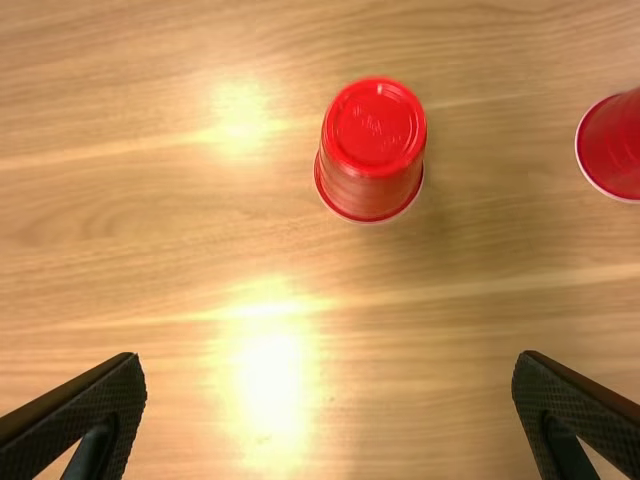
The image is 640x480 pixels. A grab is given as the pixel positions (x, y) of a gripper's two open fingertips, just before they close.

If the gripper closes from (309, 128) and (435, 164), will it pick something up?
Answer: Yes

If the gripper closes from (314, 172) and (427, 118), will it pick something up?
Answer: Yes

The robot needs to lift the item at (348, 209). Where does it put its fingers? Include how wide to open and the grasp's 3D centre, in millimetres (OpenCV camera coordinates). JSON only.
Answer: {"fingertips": [[309, 150], [433, 165]], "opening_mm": 84, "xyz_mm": [32, -54, 263]}

